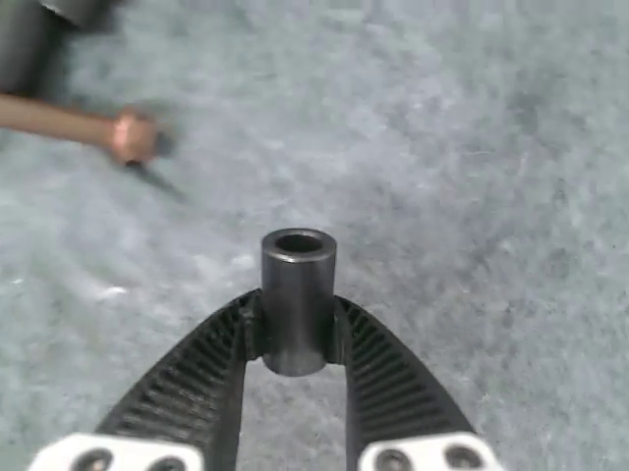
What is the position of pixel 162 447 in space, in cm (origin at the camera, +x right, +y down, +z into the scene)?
(-2.7, 3.5, 7.4)

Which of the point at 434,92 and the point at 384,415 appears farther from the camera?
the point at 434,92

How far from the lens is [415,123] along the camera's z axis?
163mm

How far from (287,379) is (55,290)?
0.09 meters

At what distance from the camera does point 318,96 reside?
0.514 feet

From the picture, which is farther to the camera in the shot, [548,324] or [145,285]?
[548,324]

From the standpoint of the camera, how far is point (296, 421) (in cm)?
17.0

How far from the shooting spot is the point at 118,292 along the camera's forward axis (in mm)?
154

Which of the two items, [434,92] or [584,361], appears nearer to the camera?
[434,92]

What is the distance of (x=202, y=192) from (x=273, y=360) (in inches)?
2.69

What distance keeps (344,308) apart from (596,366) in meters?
0.13

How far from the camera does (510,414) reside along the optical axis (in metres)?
0.18

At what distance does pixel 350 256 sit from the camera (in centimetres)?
16.6

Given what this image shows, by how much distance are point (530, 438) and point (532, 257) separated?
0.251ft

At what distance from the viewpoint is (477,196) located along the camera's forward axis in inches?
6.68

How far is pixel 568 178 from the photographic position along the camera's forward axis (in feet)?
0.57

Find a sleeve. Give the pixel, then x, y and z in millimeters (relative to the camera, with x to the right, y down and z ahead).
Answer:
(297, 270), at (-7, 8, 109)

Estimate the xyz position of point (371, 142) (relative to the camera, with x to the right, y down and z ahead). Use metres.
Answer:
(0.017, -0.034, 0.162)

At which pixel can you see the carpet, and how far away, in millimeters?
(472, 147), 167 millimeters
